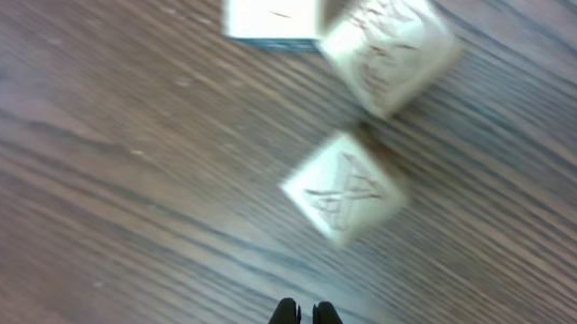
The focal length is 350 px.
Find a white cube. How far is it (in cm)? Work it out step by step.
Location: (345, 187)
Edges: (316, 149), (381, 222)
Span in the image = sqrt((381 - 316)^2 + (222 - 149)^2) = 98 px
True span ≈ 3.1 cm
Distance from the camera = focal length * true span / span in the image = 350 * 3.1 / 98 = 11.1 cm
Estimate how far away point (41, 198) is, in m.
0.19
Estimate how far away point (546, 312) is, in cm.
13.5
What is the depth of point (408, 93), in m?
0.10
